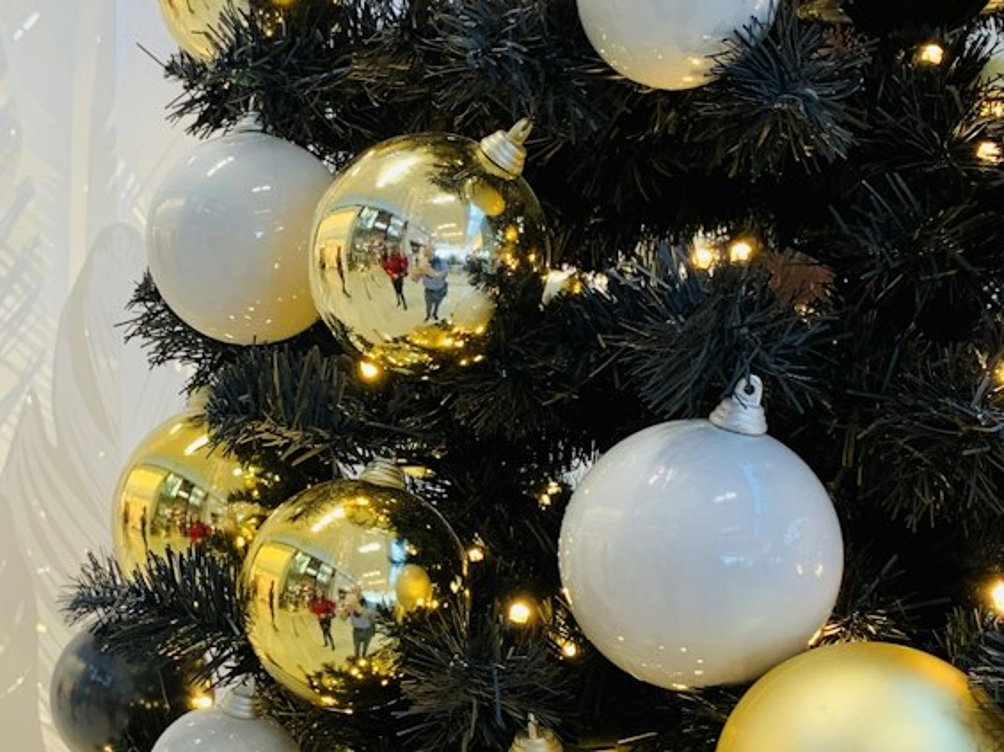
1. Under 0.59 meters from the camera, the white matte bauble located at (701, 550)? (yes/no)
No.
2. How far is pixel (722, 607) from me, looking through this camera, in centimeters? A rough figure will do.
Roughly 76 centimeters.
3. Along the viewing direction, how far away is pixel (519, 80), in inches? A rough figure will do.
Roughly 33 inches.
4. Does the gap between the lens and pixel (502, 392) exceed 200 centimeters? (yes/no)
No.
